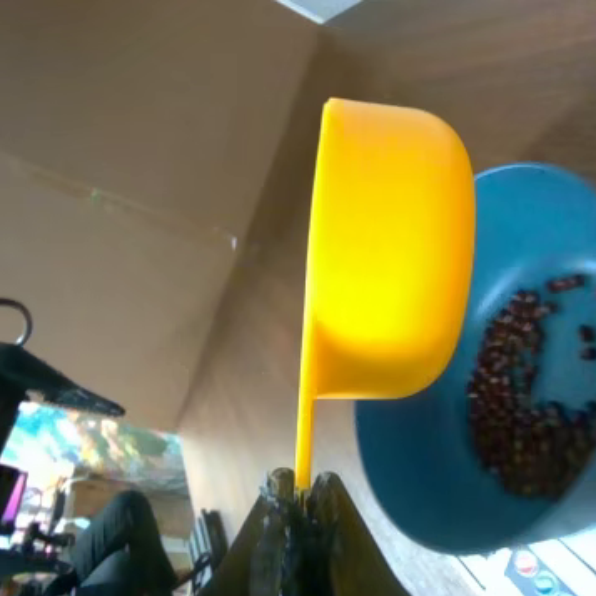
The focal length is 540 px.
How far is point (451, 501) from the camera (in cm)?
26.1
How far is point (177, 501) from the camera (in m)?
2.492
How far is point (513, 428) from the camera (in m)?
0.275
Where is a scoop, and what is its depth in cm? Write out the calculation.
Pixel: (393, 211)
Edges: (305, 293), (465, 307)
Apparent size = √((465 − 305)² + (307 − 293)²) = 161 px
Physical size ≈ 3.3 cm
Distance = focal length × physical size / apparent size = 540 × 3.3 / 161 = 11.1 cm
